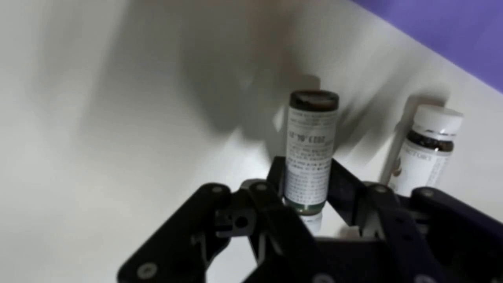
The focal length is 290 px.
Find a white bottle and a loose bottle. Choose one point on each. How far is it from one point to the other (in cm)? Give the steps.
White bottle: at (311, 145), depth ≈ 13.9 cm
Loose bottle: at (420, 167), depth ≈ 15.8 cm
Gap in the image plane ≈ 6.4 cm
Depth gap = 15.8 - 13.9 = 1.9 cm
Distance = √(gap in the image plane² + depth gap²) = √(6.4² + 1.9²) = 6.7 cm
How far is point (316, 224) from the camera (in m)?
0.157
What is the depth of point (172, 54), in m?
0.156
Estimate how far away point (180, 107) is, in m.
0.167
